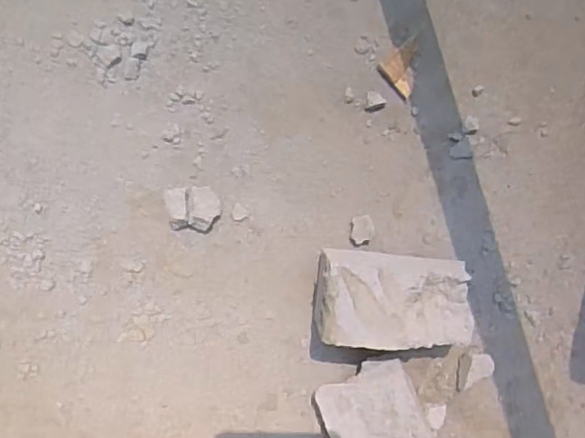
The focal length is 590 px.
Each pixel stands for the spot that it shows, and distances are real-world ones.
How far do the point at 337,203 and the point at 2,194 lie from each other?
0.902 ft

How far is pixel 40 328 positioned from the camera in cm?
49.3

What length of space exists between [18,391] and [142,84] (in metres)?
0.270

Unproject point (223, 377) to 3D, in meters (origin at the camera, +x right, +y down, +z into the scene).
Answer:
(-0.058, 0.135, 0.506)

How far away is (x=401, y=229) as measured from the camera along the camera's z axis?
528mm

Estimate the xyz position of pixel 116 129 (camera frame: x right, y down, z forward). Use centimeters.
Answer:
(-14.7, -7.5, 50.7)

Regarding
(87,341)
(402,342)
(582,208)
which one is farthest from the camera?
(582,208)

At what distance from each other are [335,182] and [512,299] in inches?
7.77

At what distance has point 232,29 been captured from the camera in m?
0.520

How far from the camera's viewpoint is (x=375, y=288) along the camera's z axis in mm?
443

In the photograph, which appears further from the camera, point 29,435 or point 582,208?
point 582,208

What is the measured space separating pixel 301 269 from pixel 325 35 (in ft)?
0.686

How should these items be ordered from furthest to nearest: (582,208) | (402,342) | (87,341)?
(582,208) > (87,341) > (402,342)

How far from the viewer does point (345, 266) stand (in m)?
0.441

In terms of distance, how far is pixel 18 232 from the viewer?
0.493 metres

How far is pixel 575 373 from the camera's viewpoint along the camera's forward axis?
547 mm

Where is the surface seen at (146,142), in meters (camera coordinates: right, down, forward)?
(-0.123, -0.064, 0.509)

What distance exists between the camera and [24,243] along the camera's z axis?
0.493 meters

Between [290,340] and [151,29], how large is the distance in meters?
0.291

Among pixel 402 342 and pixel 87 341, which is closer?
pixel 402 342

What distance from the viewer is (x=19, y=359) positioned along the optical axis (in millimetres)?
490

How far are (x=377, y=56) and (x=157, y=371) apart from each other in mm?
333

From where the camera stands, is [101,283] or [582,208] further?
[582,208]
